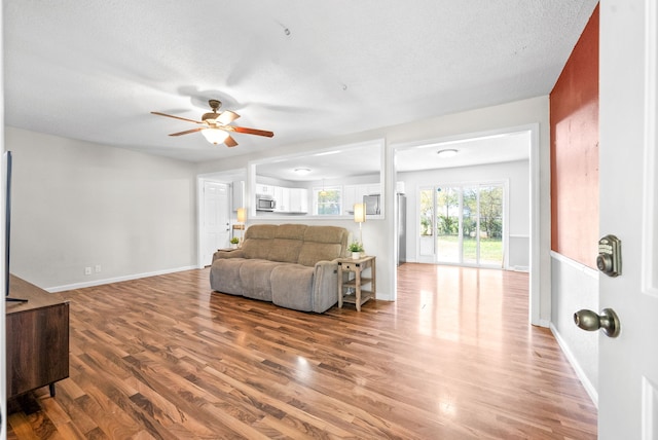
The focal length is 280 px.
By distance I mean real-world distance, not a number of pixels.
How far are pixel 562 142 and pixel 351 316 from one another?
269cm

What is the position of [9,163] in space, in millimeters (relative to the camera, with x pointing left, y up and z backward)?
(1439, 253, -1284)

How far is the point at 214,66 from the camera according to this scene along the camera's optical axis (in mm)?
2418

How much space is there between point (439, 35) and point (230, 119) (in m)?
2.00

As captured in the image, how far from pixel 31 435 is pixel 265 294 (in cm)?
240

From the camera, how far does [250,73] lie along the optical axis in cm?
255

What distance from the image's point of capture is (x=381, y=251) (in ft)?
13.2

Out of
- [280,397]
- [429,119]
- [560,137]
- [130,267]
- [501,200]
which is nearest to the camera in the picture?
[280,397]

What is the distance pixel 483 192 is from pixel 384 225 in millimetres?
3910

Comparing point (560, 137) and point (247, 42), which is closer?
point (247, 42)

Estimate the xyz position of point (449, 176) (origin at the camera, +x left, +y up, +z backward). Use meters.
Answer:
(-2.94, 1.06, -6.94)

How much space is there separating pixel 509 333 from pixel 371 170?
5124 millimetres

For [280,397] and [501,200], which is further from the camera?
[501,200]

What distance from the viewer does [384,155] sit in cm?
400

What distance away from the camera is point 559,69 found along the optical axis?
246 centimetres

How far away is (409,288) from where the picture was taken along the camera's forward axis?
4648mm

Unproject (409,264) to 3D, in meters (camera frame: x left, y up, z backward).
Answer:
(-1.99, -1.10, -7.03)

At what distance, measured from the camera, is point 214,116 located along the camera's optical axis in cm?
299

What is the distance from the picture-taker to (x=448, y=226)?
6973mm

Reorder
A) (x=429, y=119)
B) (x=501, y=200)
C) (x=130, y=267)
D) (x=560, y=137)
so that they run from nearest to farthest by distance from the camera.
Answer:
(x=560, y=137)
(x=429, y=119)
(x=130, y=267)
(x=501, y=200)

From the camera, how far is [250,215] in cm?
536

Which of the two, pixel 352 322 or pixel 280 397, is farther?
pixel 352 322

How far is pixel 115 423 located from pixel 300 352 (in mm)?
1270
